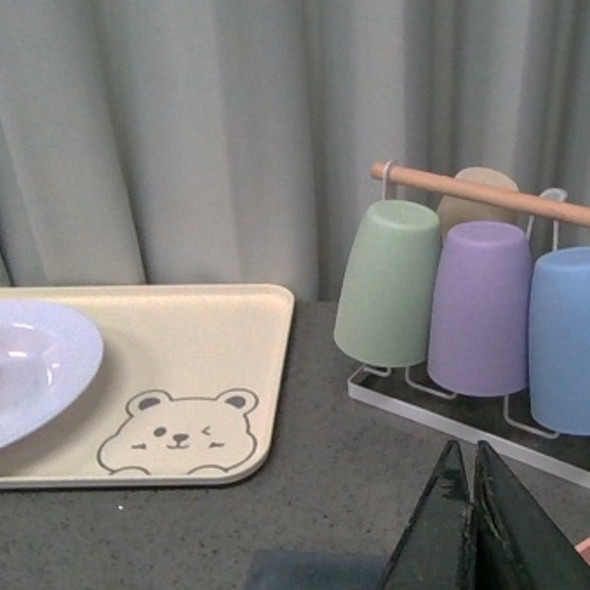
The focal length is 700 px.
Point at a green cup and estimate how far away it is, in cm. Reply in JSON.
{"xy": [382, 329], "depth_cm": 49.8}
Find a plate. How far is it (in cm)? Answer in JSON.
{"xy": [33, 347], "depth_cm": 62.1}
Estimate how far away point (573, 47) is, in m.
0.628
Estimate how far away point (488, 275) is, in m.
0.448
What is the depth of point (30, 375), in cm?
59.5
